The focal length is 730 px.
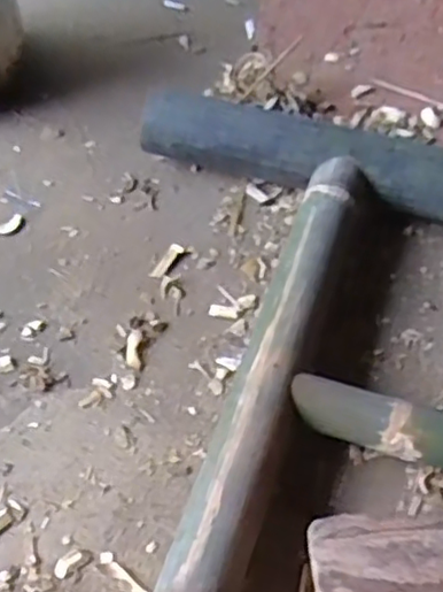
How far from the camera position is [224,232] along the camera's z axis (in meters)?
0.78

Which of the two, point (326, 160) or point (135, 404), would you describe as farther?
point (326, 160)

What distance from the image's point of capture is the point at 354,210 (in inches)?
28.34

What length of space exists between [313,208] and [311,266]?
7.8 centimetres

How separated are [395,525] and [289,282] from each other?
0.25 metres

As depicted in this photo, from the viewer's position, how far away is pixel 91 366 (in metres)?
0.66

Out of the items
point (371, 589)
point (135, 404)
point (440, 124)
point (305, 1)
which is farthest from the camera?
point (305, 1)

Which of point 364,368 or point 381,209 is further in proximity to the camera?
point 381,209

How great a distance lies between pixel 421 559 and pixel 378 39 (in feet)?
2.42

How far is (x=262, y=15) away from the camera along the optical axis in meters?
1.06

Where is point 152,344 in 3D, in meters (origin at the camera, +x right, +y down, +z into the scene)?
(-0.066, 0.046, 0.684)

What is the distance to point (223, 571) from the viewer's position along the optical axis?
19.30 inches

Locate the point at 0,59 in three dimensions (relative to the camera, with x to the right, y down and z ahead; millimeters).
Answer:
(-260, -277, 861)

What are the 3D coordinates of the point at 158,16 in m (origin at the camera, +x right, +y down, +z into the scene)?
(-0.090, -0.395, 1.058)

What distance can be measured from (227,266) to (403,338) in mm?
186

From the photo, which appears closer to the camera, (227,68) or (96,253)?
(96,253)

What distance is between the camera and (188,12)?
3.572ft

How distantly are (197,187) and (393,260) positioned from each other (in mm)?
231

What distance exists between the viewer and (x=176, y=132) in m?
0.78

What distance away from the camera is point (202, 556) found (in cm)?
49.2

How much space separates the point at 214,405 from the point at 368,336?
161mm

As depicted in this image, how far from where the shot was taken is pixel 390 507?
23.19 inches

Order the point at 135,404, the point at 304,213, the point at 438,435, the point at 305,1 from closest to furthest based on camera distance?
the point at 438,435, the point at 135,404, the point at 304,213, the point at 305,1
